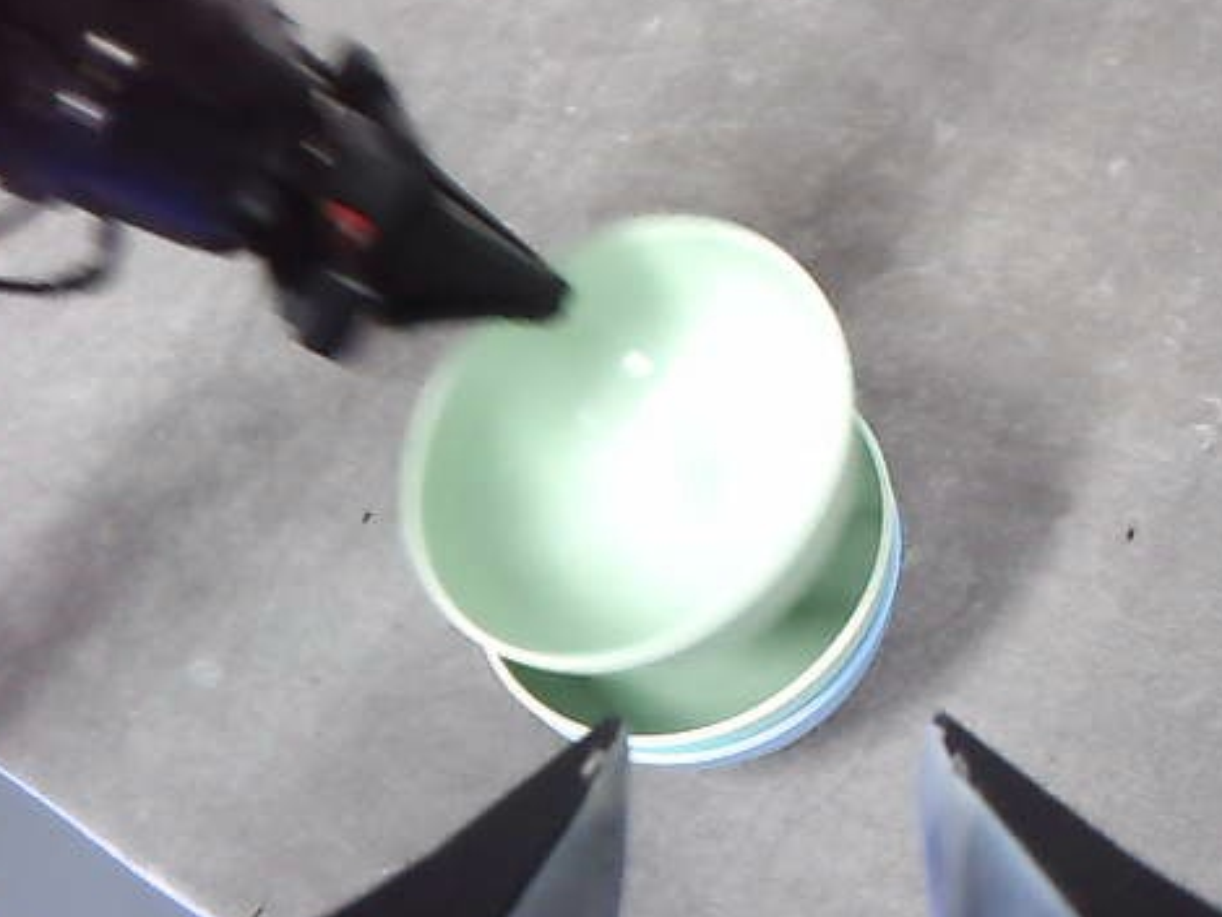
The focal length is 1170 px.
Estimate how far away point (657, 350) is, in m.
0.36
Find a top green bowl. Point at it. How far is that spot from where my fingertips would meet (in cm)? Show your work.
Where the fingertips would meet: pixel (777, 746), depth ~ 13.4 cm
Top green bowl: pixel (629, 485), depth ~ 36.1 cm
Forward = object depth - fingertip depth = 36.1 - 13.4 = 22.7 cm
Right of the fingertips ~ -4.6 cm
Down from the fingertips ~ -3.6 cm
Straight-line distance = sqrt(forward**2 + right**2 + down**2) = sqrt(22.7**2 + (-4.6)**2 + (-3.6)**2) = 23.4 cm
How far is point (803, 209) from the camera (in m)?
0.51
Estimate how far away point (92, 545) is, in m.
0.51
